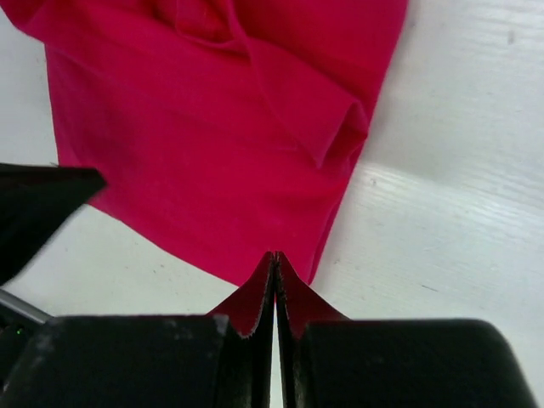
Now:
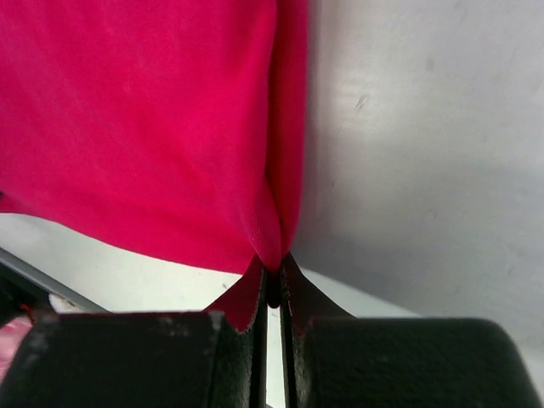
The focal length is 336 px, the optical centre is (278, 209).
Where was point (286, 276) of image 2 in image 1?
on the gripper
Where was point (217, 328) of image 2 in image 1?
on the gripper
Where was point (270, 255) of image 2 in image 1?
moved
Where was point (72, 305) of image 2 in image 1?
hidden
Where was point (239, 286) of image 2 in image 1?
on the gripper
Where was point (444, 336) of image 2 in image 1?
on the gripper
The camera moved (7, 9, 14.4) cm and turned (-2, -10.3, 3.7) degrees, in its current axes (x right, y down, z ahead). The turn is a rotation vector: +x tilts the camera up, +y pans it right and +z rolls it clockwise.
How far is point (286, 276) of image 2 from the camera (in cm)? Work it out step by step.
In image 1: it moves with the camera, so can't triangulate
Estimated depth ≈ 11.1 cm
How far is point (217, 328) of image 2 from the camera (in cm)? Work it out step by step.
In image 1: it moves with the camera, so can't triangulate
Estimated depth ≈ 3.6 cm
